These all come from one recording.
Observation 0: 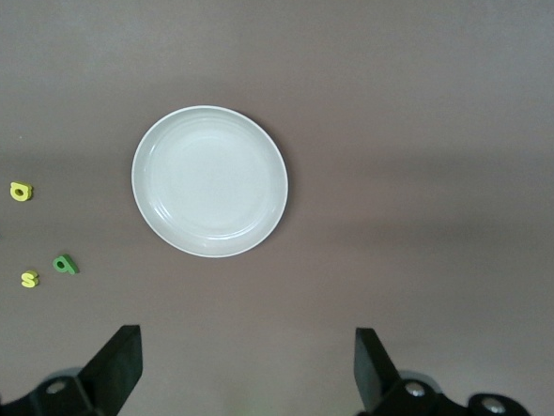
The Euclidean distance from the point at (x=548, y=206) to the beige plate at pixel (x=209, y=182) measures 44.4 centimeters.
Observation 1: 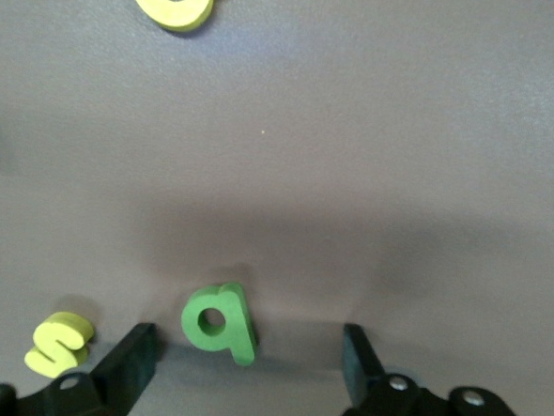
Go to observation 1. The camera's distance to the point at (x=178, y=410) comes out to 15.4 centimeters.
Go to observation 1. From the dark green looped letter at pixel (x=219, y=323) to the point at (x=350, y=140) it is 8.6 centimeters.
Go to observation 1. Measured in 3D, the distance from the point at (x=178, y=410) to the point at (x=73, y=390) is 6.2 centimeters.
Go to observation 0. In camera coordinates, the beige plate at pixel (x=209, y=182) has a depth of 47.8 centimeters.
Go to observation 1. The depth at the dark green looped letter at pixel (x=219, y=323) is 14.3 centimeters.
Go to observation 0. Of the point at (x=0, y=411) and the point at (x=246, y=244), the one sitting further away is the point at (x=246, y=244).
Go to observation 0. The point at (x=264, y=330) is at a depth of 55.5 centimeters.
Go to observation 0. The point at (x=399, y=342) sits 55.1 centimeters from the camera.
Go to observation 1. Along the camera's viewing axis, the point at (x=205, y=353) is 14.8 centimeters out.
